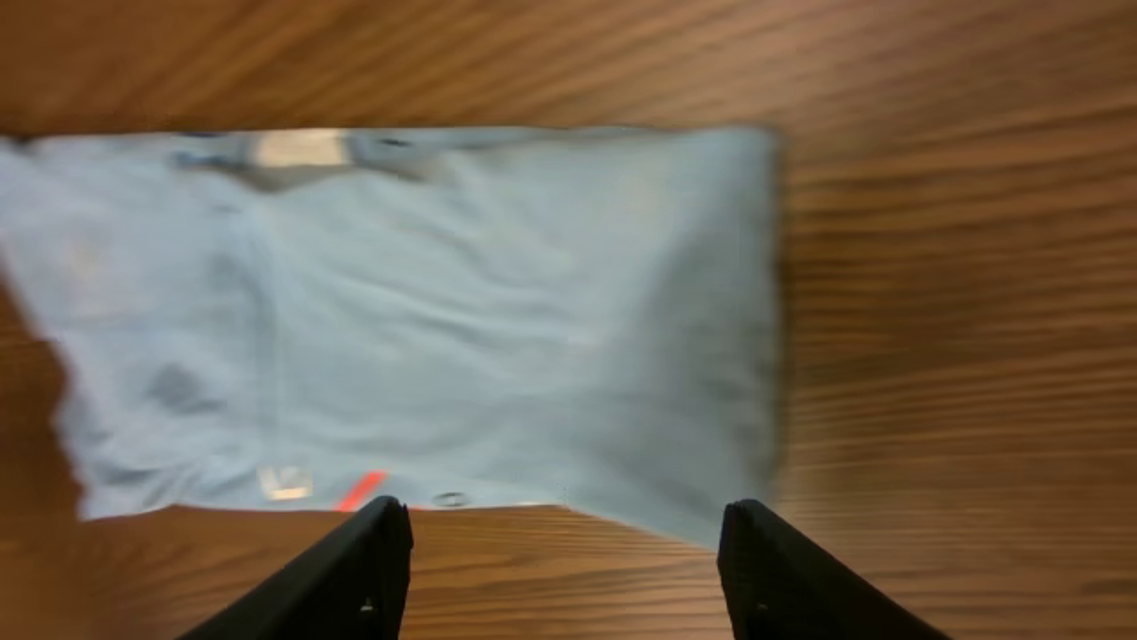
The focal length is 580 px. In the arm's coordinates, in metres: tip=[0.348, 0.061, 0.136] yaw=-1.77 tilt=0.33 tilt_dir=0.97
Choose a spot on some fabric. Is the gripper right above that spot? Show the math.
Fabric: pixel (452, 320)
Going straight down, the gripper lands at: (677, 302)
Offset right in the image ≈ -0.098 m
Offset up in the image ≈ -0.016 m
Image right, in the arm's axes = (cos(yaw), sin(yaw)) = (cos(-1.77), sin(-1.77)) = (-0.198, -0.980)
Image up, in the arm's axes = (-sin(yaw), cos(yaw)) = (0.980, -0.198)
Move = offset right · image right + offset up · image up = -0.098 · (-0.198, -0.980) + (-0.016) · (0.980, -0.198) = (0.004, 0.099) m
New position = tip + move = (0.348, 0.061) + (0.004, 0.099) = (0.352, 0.160) m
Length of the move = √(0.004² + 0.099²) = 0.099 m
Lined up (within 0.02 m)? 0.099 ≥ 0.02, so no
